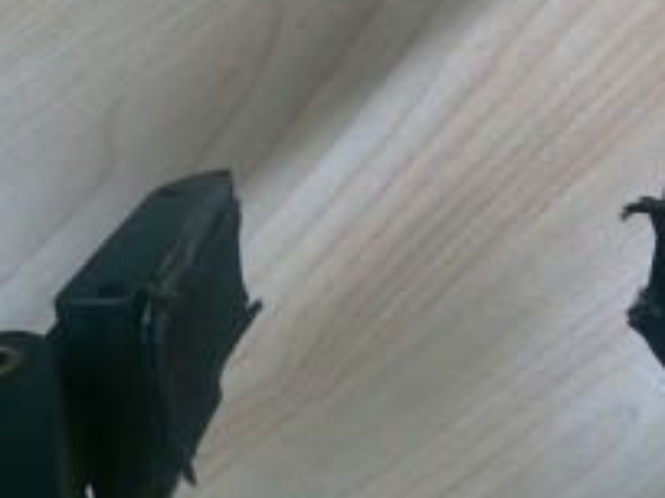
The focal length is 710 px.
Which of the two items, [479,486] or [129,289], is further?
[479,486]

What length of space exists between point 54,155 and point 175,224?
9.6 cm

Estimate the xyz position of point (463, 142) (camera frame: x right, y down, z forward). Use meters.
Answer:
(0.031, -0.025, 0.166)

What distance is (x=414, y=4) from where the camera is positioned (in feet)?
0.560

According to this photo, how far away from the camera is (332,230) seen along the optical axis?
16.8 centimetres

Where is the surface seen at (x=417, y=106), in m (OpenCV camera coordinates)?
(0.021, -0.034, 0.168)

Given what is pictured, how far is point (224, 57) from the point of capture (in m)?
0.175

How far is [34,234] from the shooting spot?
176mm

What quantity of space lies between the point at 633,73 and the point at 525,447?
0.092m

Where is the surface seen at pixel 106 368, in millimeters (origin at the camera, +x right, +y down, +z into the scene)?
(-24, 13, 79)

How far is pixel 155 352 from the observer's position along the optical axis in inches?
3.10

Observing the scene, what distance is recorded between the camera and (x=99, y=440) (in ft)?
0.267

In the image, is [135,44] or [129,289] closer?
[129,289]

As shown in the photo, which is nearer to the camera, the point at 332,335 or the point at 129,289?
the point at 129,289

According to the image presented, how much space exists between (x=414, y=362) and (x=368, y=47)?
7.6cm

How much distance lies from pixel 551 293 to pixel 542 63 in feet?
0.180

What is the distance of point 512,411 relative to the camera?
0.524 ft

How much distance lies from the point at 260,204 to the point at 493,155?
5.6 cm

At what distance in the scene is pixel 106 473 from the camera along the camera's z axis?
0.082 m

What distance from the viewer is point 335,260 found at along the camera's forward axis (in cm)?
16.7

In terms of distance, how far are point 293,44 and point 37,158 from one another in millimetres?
67
